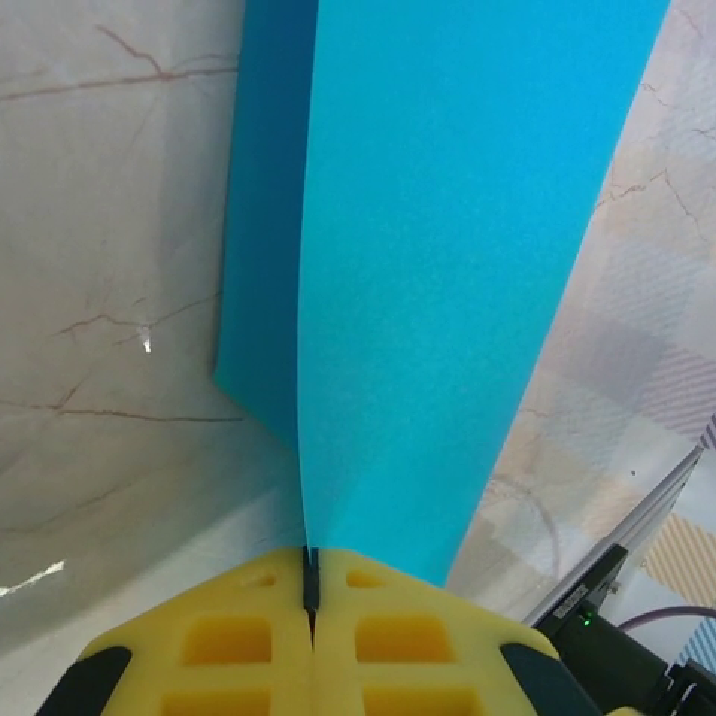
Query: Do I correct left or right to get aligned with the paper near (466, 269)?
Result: Right.
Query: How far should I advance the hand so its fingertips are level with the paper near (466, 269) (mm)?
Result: Approximately 39mm.
